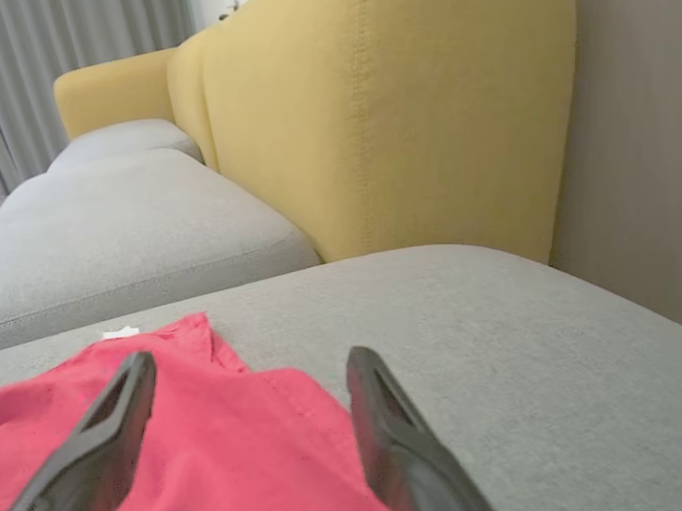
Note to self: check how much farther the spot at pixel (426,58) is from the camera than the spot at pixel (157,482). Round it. 0.36 metres.
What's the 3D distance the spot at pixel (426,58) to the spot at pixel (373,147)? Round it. 0.10 metres.
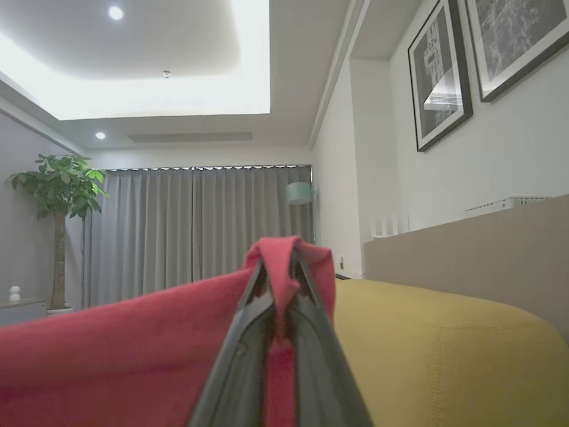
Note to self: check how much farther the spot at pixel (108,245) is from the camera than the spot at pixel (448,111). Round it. 2.27 metres.
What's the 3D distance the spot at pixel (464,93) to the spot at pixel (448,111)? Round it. 0.10 metres.
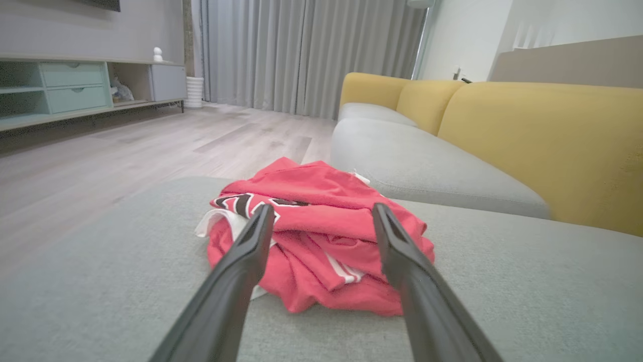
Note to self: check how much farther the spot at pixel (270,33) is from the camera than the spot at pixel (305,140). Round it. 0.98 metres.
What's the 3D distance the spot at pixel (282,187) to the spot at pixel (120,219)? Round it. 0.22 metres.
